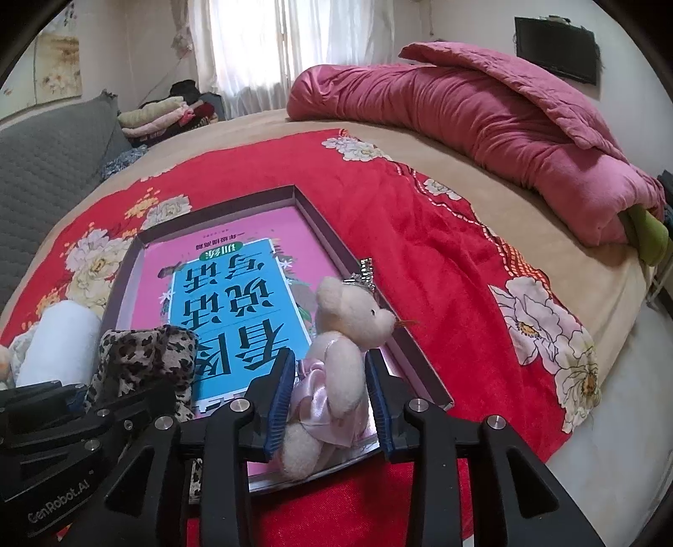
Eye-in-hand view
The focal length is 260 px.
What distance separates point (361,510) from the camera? ~0.09 meters
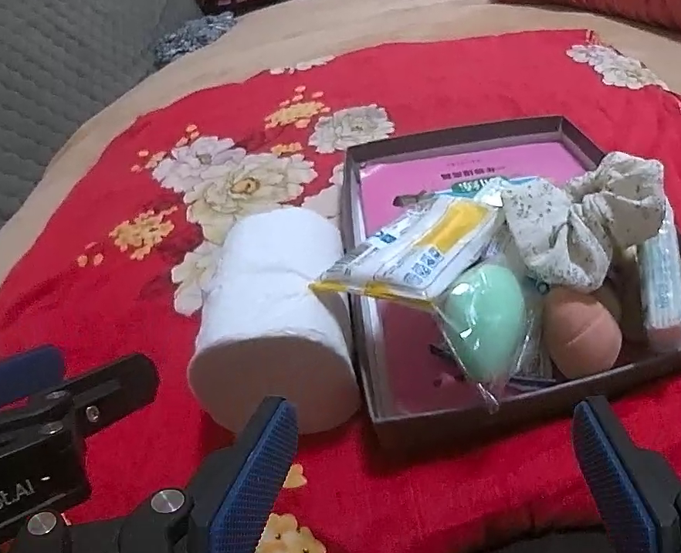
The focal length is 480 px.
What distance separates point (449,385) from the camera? ~0.26 meters
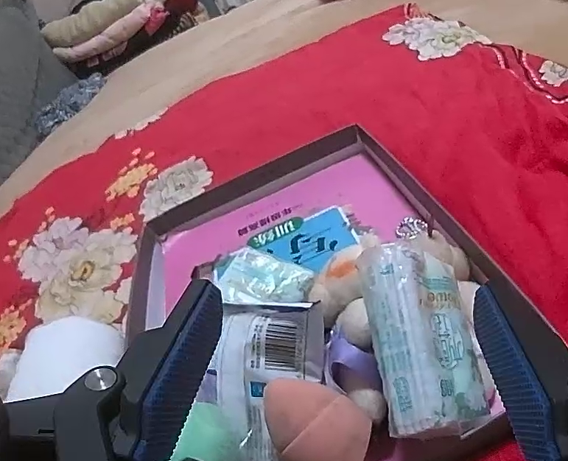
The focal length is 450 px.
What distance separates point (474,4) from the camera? ~0.65 meters
